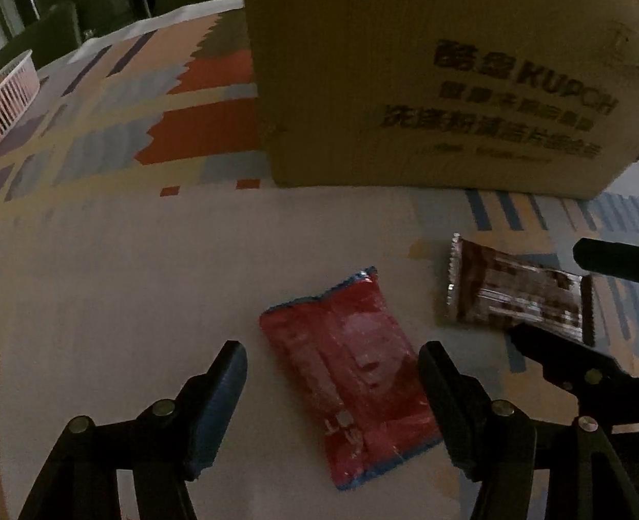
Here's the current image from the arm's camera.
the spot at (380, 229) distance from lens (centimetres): 16.0
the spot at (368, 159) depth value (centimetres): 15.1
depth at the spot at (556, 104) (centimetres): 10.1
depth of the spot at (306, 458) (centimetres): 11.3
